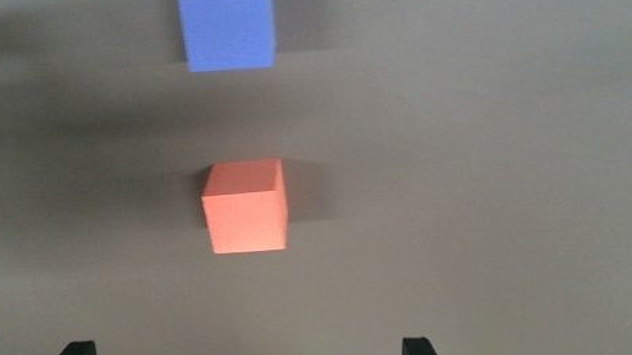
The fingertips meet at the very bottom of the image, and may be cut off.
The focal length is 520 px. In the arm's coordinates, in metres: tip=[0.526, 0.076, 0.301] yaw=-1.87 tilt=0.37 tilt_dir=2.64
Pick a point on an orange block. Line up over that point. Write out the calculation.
Orange block: pixel (244, 200)
Going straight down, the gripper lands at: (294, 65)
Gap right in the image ~ -0.039 m
Gap up in the image ~ -0.099 m
Image right, in the arm's axes = (cos(yaw), sin(yaw)) = (cos(-1.87), sin(-1.87)) = (-0.295, -0.956)
Image up, in the arm's axes = (-sin(yaw), cos(yaw)) = (0.956, -0.295)
Move = gap right * image right + gap up * image up = -0.039 * (-0.295, -0.956) + (-0.099) * (0.956, -0.295) = (-0.083, 0.066) m
Target = tip + move = (0.526, 0.076) + (-0.083, 0.066) = (0.443, 0.142) m
Length of the move = sqrt((-0.083)**2 + 0.066**2) = 0.106 m
Lined up before moving (within 0.02 m)? 0.106 >= 0.02, so no
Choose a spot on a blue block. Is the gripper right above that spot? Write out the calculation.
Blue block: pixel (226, 7)
Going straight down, the gripper lands at: (294, 65)
Gap right in the image ~ -0.045 m
Gap up in the image ~ 0.060 m
Image right, in the arm's axes = (cos(yaw), sin(yaw)) = (cos(-1.87), sin(-1.87)) = (-0.295, -0.956)
Image up, in the arm's axes = (-sin(yaw), cos(yaw)) = (0.956, -0.295)
Move = gap right * image right + gap up * image up = -0.045 * (-0.295, -0.956) + 0.060 * (0.956, -0.295) = (0.071, 0.025) m
Target = tip + move = (0.526, 0.076) + (0.071, 0.025) = (0.597, 0.101) m
Length of the move = sqrt(0.071**2 + 0.025**2) = 0.075 m
Lined up (within 0.02 m)? 0.075 >= 0.02, so no
